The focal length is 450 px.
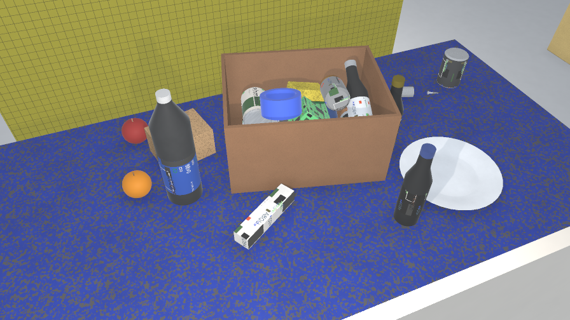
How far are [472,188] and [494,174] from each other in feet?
0.256

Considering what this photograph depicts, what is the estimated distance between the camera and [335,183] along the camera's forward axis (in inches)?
45.27

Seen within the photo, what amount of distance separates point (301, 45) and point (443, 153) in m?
0.864

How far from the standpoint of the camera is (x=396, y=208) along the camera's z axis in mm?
1063

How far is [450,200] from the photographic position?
3.641 feet

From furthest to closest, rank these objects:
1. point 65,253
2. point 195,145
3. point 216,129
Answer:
point 216,129 > point 195,145 > point 65,253

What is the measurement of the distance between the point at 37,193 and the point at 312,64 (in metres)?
0.785

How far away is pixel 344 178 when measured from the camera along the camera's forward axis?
114.1 centimetres

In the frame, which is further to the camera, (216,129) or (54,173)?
(216,129)

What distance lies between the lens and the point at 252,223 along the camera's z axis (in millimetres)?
1020

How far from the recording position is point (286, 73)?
48.85 inches

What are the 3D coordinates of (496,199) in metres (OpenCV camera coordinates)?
(0.533, 0.100, 1.126)

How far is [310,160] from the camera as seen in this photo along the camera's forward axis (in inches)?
42.48

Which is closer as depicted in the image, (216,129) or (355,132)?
(355,132)

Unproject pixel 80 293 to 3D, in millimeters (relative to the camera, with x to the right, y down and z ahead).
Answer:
(-428, 280, 934)

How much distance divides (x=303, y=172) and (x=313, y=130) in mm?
139

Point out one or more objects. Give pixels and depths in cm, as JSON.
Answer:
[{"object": "box", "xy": [264, 216], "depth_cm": 103.4}, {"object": "bottle", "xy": [175, 150], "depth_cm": 96.8}, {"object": "can", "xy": [452, 67], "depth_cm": 139.5}]

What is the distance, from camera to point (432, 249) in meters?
1.019
